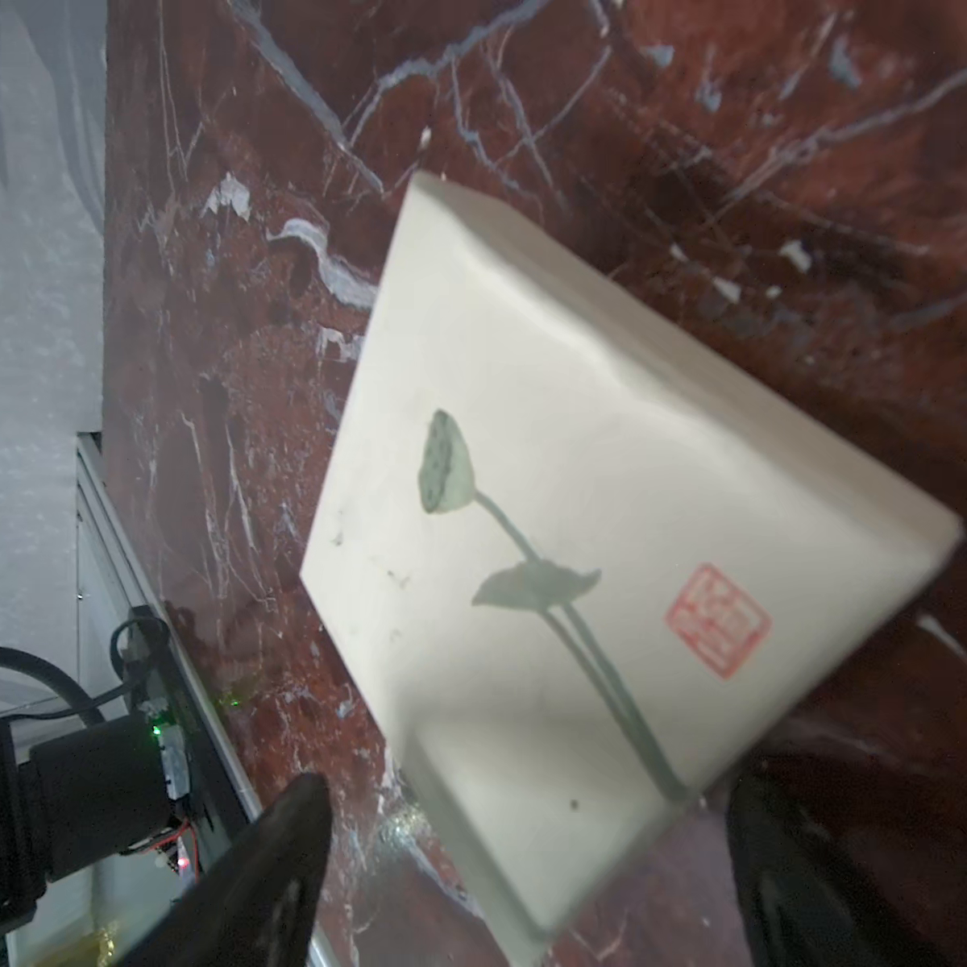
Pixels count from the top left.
The cream box at <574, 468> is located 6 cm from the end effector's fingertips.
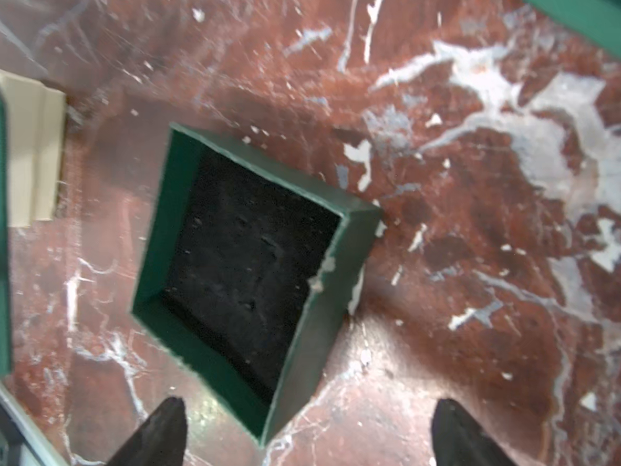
The lift-off lid box at <251, 270> is located 6 cm from the end effector's fingertips.
